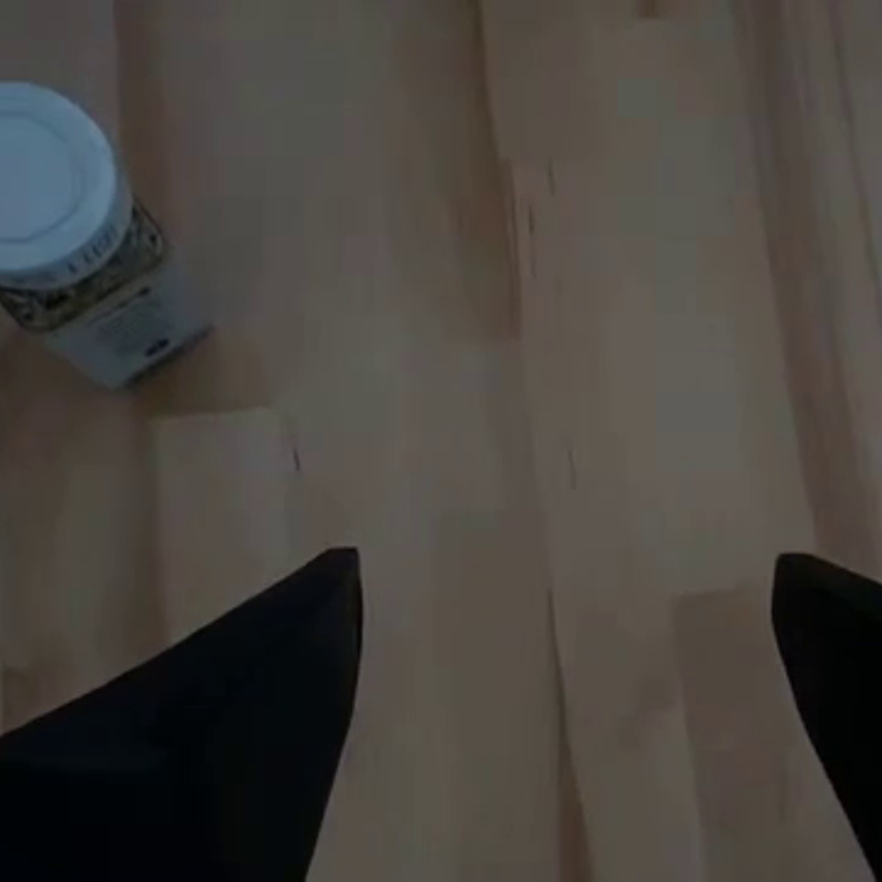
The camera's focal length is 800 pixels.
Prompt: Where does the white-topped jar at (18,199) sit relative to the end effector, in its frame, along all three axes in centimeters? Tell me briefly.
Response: 11.7 centimetres left, 4.5 centimetres up and 8.5 centimetres forward, gripper frame.

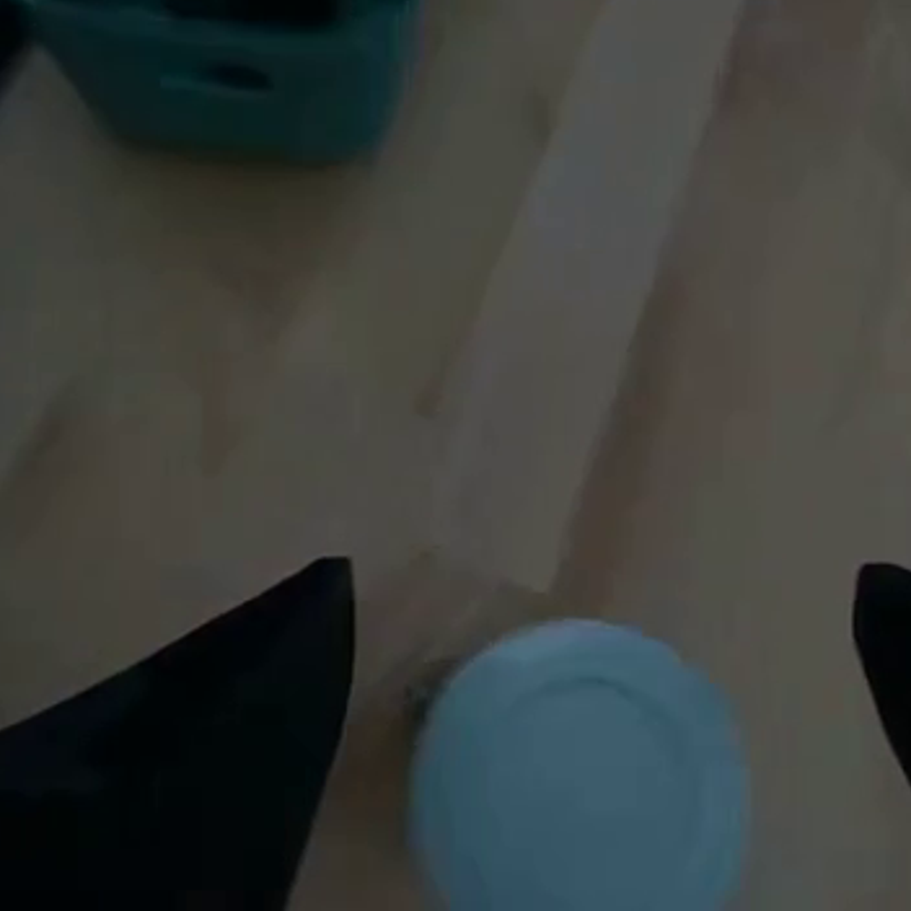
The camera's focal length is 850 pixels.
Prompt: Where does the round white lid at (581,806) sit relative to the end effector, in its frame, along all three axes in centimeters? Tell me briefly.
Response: 0.5 centimetres left, 2.4 centimetres down and 1.2 centimetres back, gripper frame.

